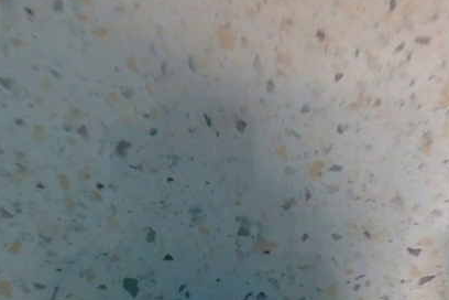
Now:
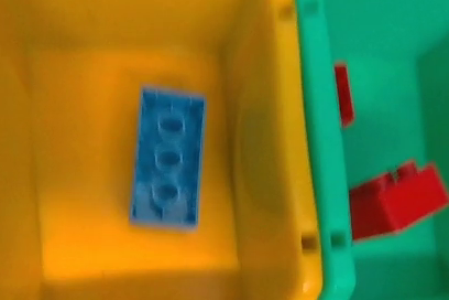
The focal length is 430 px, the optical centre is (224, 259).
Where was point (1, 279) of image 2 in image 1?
out of view
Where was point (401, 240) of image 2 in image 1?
out of view
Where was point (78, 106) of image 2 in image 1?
out of view
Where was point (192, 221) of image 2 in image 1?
out of view
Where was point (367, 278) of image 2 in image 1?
out of view
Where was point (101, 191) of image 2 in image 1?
out of view
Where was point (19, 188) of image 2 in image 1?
out of view
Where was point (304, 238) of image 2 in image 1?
out of view
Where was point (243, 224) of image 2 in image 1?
out of view
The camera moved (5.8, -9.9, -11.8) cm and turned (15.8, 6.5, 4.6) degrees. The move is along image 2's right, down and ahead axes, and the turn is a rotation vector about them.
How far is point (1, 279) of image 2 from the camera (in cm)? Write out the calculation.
In image 1: out of view, so can't triangulate
Depth by eye ≈ 14.6 cm
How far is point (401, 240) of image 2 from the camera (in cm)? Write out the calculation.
In image 1: out of view, so can't triangulate
Depth by eye ≈ 24.8 cm
